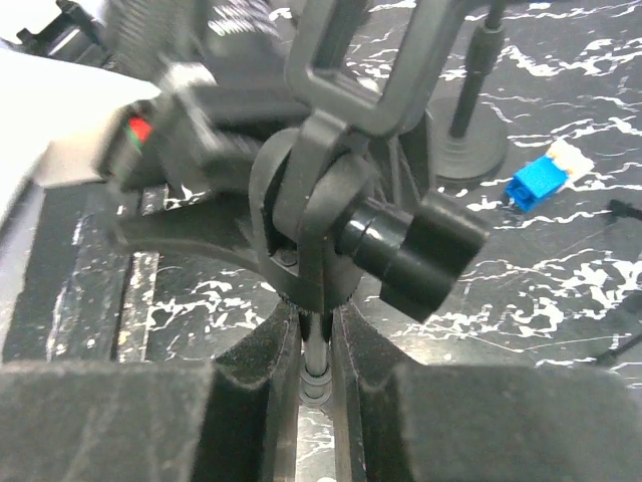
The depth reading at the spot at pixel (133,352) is 38.8 centimeters.
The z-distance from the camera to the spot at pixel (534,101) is 43.7 centimeters.
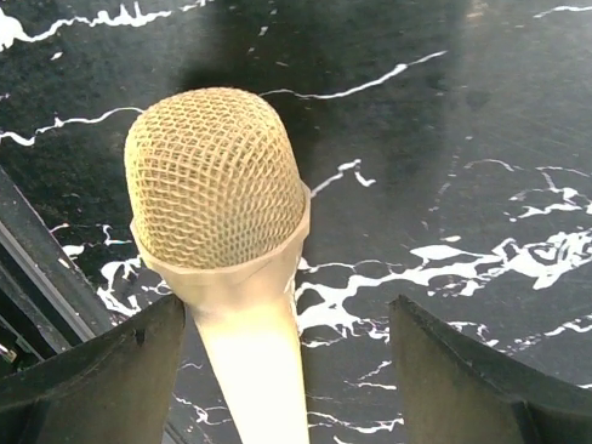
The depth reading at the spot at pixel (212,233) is 11.6 centimeters.
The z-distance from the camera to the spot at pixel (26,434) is 6.0 centimeters.
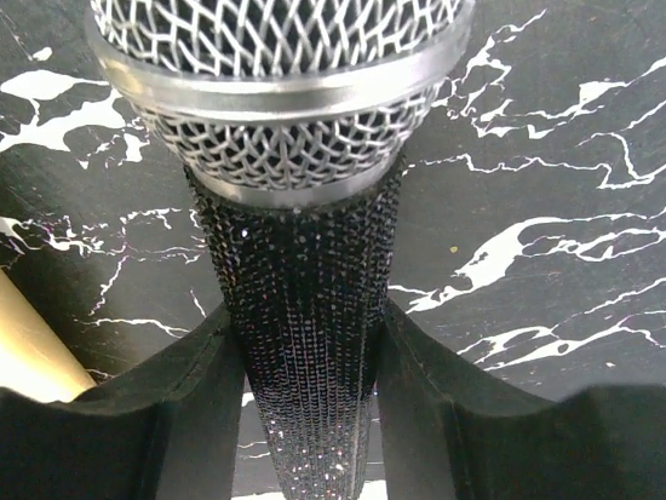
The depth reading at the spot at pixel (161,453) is 5.7 centimeters.
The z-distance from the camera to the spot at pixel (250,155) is 6.6 centimeters.
